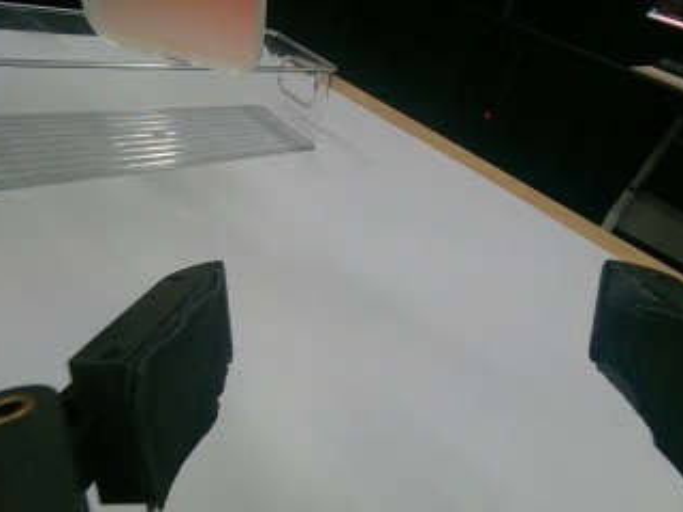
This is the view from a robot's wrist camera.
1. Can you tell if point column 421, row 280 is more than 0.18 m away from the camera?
yes
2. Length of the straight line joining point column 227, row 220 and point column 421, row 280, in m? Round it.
~0.13 m
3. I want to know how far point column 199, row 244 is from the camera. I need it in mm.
~280 mm
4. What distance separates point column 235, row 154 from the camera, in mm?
~378 mm
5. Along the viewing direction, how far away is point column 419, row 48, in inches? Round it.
~58 in
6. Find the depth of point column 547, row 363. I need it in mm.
~268 mm
